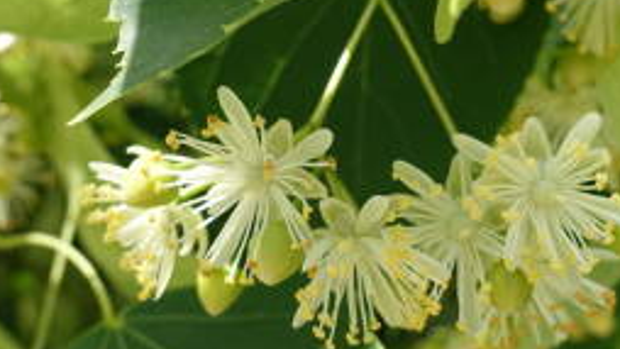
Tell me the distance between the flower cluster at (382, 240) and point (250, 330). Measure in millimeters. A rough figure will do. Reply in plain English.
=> Around 25 mm, point to point.
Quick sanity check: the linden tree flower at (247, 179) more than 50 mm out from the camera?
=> yes
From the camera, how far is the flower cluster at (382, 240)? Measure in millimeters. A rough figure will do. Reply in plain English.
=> About 124 mm from the camera.
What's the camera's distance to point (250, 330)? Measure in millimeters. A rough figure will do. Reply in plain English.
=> That's 144 mm.
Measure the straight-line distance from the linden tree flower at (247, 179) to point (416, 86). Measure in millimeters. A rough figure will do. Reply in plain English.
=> 20 mm
